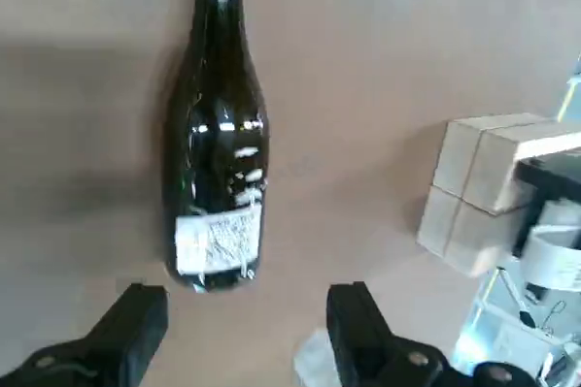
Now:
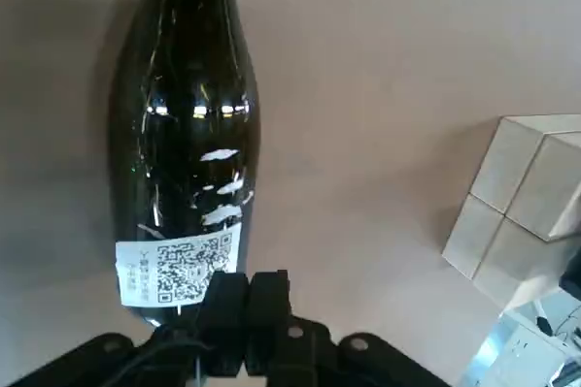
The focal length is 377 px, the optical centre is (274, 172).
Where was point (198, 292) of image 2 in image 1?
[233, 258]
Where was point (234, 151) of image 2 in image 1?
[256, 150]
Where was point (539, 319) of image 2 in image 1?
[522, 313]
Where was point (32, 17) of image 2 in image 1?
[105, 70]
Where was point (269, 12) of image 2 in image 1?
[264, 54]
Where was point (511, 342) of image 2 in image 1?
[499, 340]
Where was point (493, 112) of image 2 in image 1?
[440, 117]
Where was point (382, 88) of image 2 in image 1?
[351, 103]
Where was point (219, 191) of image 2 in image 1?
[246, 179]
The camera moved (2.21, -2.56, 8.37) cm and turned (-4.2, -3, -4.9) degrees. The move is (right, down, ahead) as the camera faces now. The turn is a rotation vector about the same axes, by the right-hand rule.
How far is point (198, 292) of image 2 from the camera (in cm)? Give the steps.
Same point in image 1: (233, 258)
Lens distortion: small
Corrected for the turn = (233, 258) rotated by (4.2, 3, 4.9) degrees = (247, 226)
Disparity in y = 226 − 292 = -66 px
Pixels from centre = 226 − 172 = 54 px
Depth = (focal length × move down − pixels from centre × move ahead) / disparity = (377 × (-2.56) − 54 × 8.37) / (-66) = (-965.12 − 451.98) / (-66) = -1417.1 / (-66) = 21.5 cm
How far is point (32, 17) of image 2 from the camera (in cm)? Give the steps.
Same point in image 1: (105, 70)
Lens distortion: small
Corrected for the turn = (105, 70) rotated by (4.2, 3, 4.9) degrees = (135, 29)
Disparity in x = 135 − 32 = 103 px
Pixels from centre = 135 − 274 = -139 px
Depth = (focal length × move right − pixels from centre × move ahead) / disparity = (377 × 2.21 − (-139) × 8.37) / 103 = (833.17 − (-1163.43)) / 103 = 1996.6 / 103 = 19.4 cm
